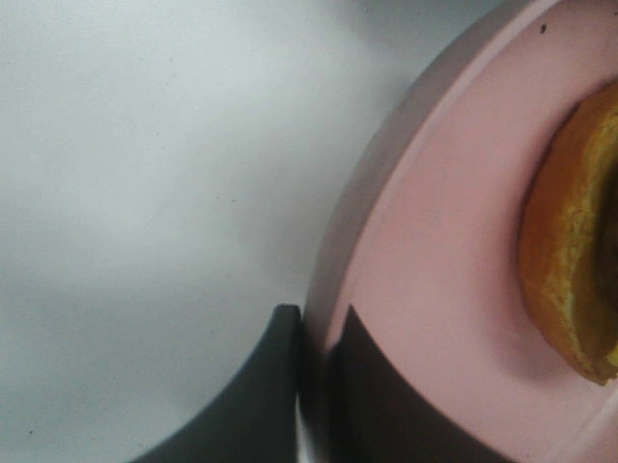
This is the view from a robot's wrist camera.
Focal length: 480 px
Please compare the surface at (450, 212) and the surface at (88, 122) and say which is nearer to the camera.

The surface at (450, 212)

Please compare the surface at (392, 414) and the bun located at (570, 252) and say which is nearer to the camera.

The surface at (392, 414)

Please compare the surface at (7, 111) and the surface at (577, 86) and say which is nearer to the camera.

The surface at (577, 86)

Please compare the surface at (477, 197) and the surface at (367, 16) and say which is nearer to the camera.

The surface at (477, 197)

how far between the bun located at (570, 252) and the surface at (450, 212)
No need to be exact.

4 centimetres

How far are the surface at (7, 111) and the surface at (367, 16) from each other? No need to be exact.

15 centimetres

